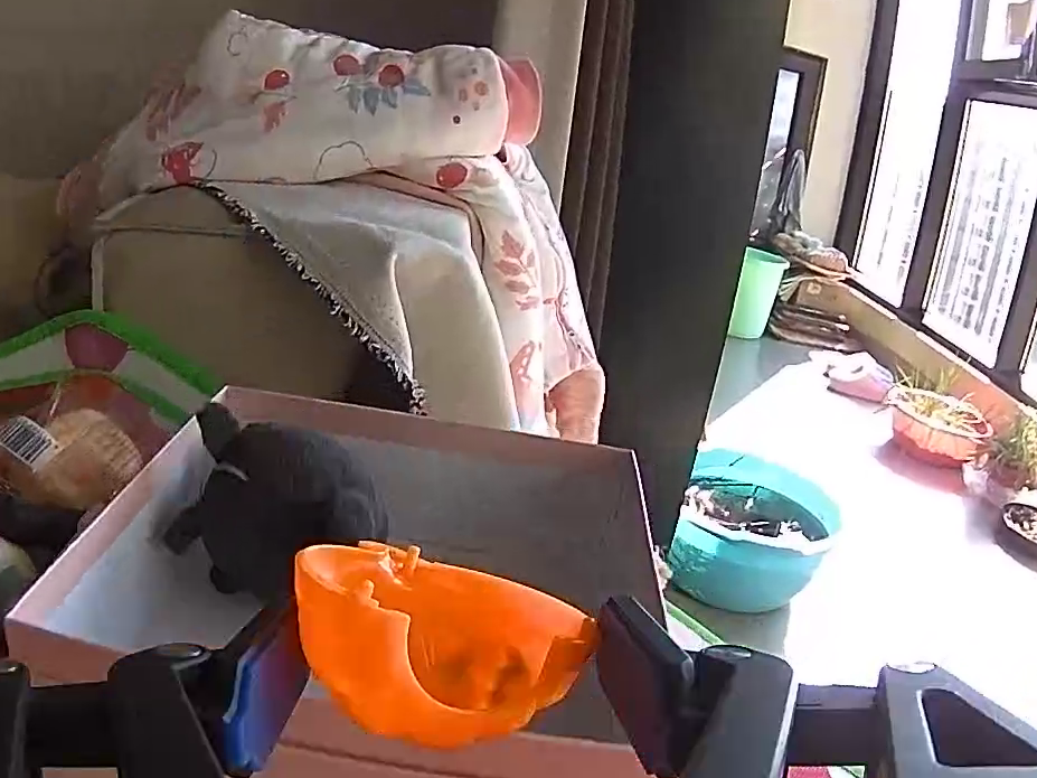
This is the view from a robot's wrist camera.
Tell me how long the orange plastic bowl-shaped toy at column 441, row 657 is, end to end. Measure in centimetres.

I make the orange plastic bowl-shaped toy at column 441, row 657 about 4.1 cm.

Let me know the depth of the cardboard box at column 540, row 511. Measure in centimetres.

That's 38.8 cm.

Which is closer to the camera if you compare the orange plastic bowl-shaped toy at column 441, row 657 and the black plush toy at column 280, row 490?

The orange plastic bowl-shaped toy sits closer.

